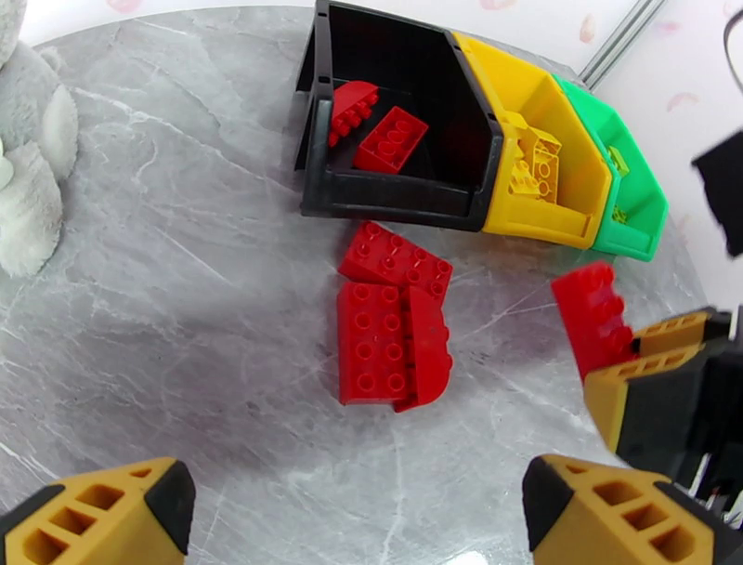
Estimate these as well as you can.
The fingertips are 4.3 inches off the table.
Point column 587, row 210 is 1.8 inches above the table.
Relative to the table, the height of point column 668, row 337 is 4.6 inches.
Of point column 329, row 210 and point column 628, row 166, point column 628, row 166 is higher.
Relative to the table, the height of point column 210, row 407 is 0.0 inches.
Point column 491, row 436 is 0.0 inches above the table.
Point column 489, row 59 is 2.7 inches above the table.
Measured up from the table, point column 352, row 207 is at 1.2 inches.
